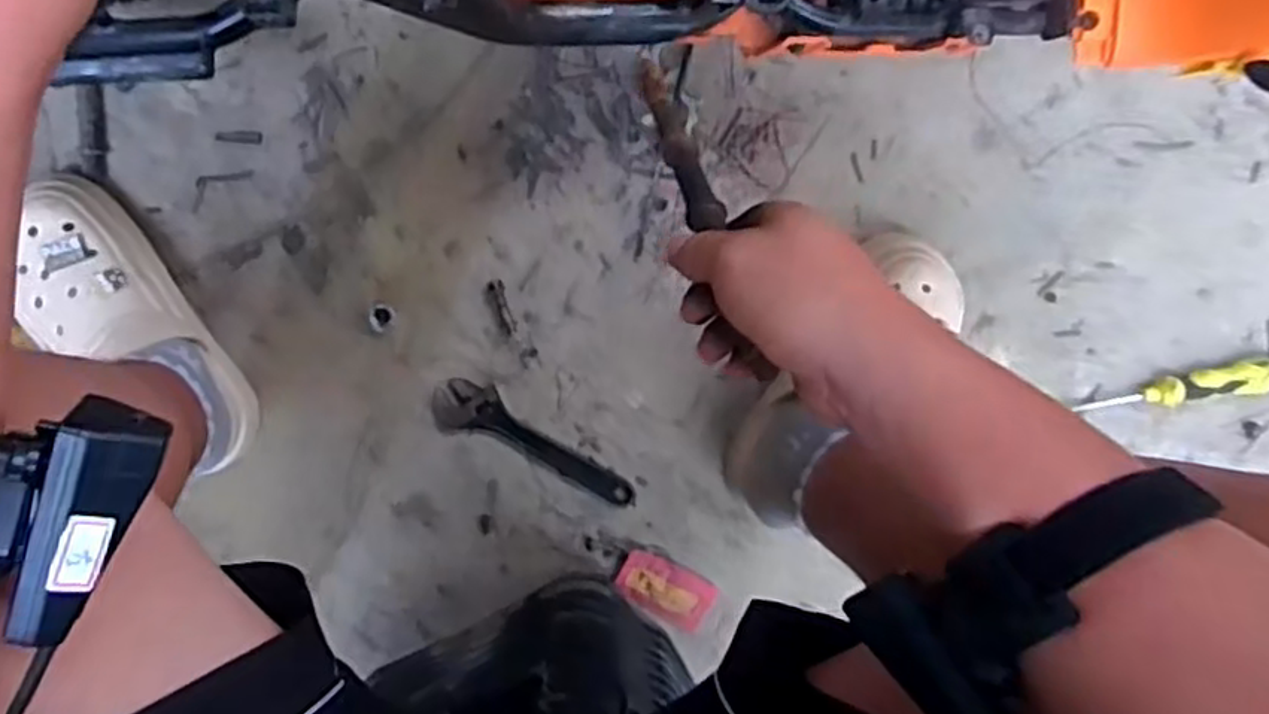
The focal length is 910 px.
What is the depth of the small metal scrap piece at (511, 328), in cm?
79.4
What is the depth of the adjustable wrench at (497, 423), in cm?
80.8
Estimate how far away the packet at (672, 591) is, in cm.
82.8
